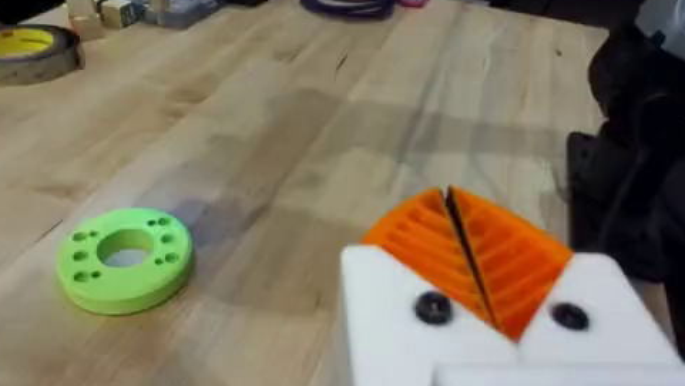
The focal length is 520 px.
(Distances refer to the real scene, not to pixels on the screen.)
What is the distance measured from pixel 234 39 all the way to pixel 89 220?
37.4cm

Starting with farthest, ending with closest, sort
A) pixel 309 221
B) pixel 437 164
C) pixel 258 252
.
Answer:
pixel 437 164, pixel 309 221, pixel 258 252

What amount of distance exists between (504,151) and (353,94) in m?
0.18

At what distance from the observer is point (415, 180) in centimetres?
48.2

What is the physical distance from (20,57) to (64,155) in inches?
6.35

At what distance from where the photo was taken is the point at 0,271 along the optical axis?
1.147ft

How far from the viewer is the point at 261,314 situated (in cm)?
34.6

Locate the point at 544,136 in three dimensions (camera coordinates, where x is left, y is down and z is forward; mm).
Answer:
(-218, -62, 569)

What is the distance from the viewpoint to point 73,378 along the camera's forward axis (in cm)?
29.6

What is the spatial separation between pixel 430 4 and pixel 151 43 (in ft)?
1.53

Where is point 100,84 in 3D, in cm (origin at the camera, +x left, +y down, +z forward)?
(26.7, -11.9, 55.9)

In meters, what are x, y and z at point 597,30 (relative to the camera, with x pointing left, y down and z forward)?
(-0.411, -0.262, 0.850)

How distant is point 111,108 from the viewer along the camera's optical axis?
525mm

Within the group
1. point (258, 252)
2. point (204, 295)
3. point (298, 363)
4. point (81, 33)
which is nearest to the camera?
point (298, 363)

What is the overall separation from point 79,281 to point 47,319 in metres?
0.03

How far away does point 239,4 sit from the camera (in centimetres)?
78.8

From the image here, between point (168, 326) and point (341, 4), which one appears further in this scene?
point (341, 4)

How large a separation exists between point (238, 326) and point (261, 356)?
0.03 meters

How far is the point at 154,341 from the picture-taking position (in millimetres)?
321

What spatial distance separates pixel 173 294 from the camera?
0.35 meters

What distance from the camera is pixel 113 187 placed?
43.0 cm

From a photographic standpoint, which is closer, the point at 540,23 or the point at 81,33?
the point at 81,33

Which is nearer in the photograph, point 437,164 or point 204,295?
point 204,295
